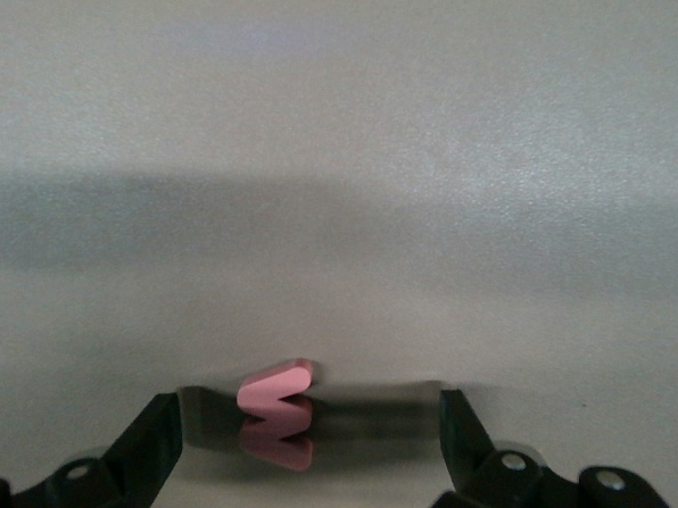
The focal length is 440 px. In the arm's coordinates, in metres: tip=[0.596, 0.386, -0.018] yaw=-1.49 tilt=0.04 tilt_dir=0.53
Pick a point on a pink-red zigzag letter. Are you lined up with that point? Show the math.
Pink-red zigzag letter: pixel (275, 400)
Spot straight below the gripper: (311, 397)
Gap right in the image ≈ -0.010 m
Gap up in the image ≈ 0.008 m
Image right, in the arm's axes = (cos(yaw), sin(yaw)) = (cos(-1.49), sin(-1.49)) = (0.081, -0.997)
Image up, in the arm's axes = (-sin(yaw), cos(yaw)) = (0.997, 0.081)
Move = gap right · image right + gap up · image up = -0.010 · (0.081, -0.997) + 0.008 · (0.997, 0.081) = (0.007, 0.011) m
Goal = tip + move = (0.596, 0.386) + (0.007, 0.011) = (0.603, 0.397) m
Length of the move = √(0.007² + 0.011²) = 0.013 m
Lined up (within 0.02 m)? 0.013 < 0.02, so yes
